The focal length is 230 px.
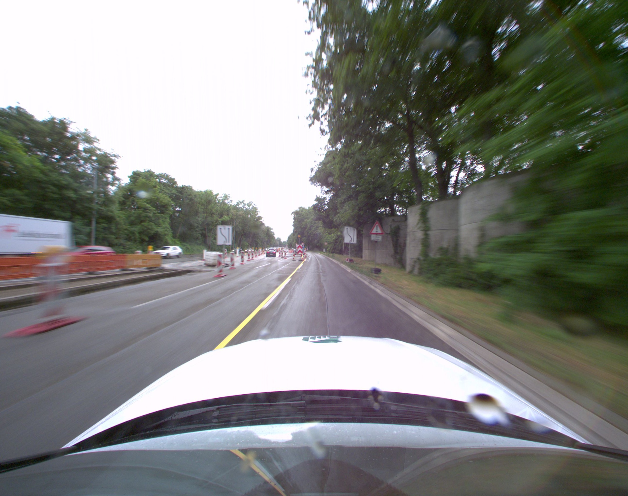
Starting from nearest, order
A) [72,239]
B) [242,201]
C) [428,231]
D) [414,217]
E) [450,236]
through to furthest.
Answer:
[450,236] → [428,231] → [414,217] → [72,239] → [242,201]

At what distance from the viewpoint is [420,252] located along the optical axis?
41.3 feet

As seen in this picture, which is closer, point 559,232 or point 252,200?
point 559,232

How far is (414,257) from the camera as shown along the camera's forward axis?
43.0ft

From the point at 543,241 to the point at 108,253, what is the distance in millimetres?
26908

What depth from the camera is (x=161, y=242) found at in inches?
1482

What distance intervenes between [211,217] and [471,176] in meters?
58.2

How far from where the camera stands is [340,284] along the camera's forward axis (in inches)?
387

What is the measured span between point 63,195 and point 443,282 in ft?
106

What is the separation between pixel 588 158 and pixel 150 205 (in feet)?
156

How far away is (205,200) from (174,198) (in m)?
7.07

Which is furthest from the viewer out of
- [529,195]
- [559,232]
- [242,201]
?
[242,201]

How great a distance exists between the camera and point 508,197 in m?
6.16

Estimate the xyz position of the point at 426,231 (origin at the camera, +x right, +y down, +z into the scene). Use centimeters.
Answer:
(567, -79, 1236)

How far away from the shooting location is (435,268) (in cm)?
898

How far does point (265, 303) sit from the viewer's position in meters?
6.54

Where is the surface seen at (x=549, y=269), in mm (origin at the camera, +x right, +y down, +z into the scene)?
(4040, 396, 4108)

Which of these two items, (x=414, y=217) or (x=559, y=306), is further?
(x=414, y=217)

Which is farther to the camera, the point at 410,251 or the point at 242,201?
the point at 242,201

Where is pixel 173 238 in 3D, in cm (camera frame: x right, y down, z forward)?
(-2956, -164, 4791)

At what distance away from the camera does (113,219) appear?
2724 centimetres

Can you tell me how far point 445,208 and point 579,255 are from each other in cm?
792

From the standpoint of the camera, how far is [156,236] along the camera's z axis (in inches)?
1454
